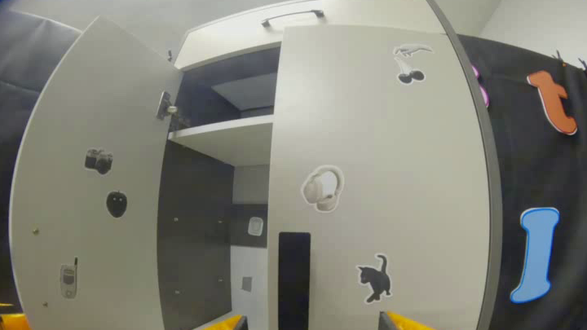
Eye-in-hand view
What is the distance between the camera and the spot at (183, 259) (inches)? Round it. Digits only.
18
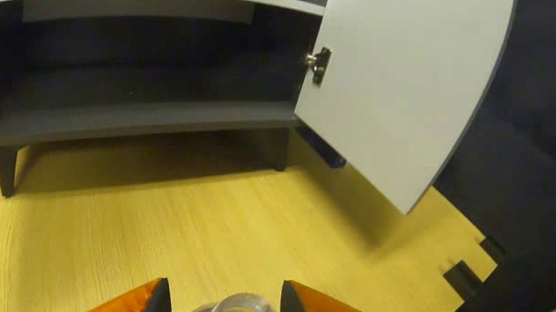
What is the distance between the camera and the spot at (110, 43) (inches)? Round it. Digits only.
18
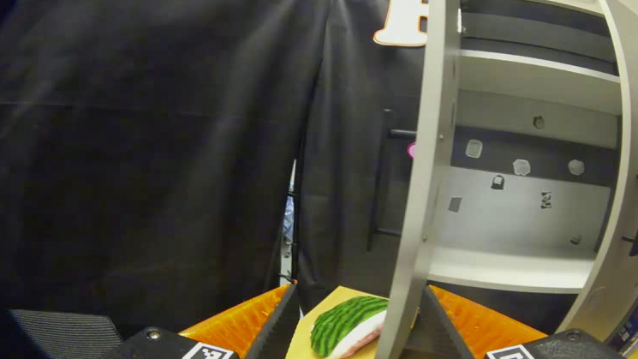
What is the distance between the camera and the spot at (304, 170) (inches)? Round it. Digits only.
32
